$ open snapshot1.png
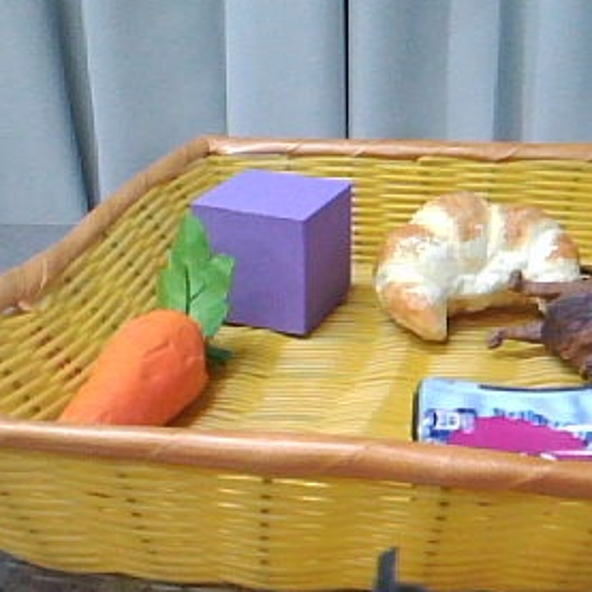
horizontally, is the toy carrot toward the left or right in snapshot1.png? Left
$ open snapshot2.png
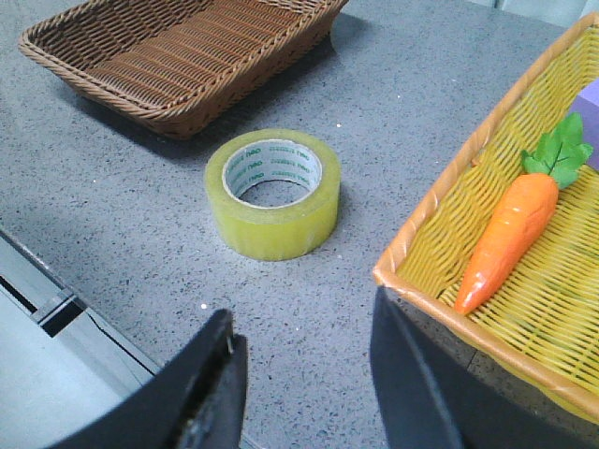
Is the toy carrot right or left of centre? Right
